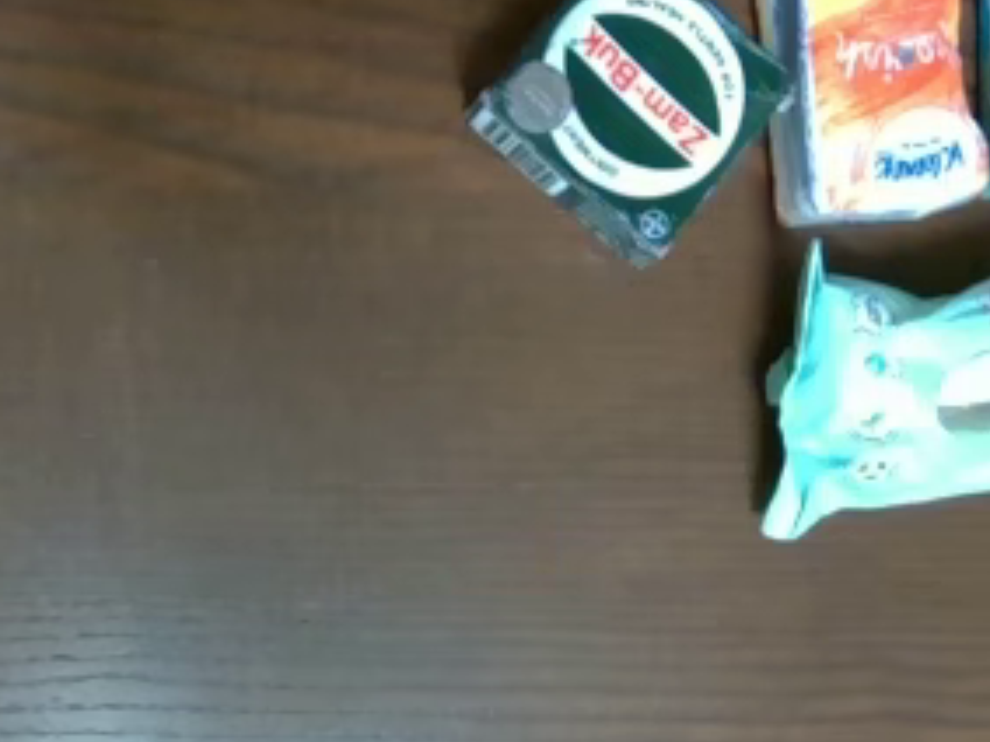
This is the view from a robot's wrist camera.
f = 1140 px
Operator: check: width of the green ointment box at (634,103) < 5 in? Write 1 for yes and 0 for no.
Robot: 1
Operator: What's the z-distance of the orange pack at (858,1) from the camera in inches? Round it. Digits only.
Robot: 12
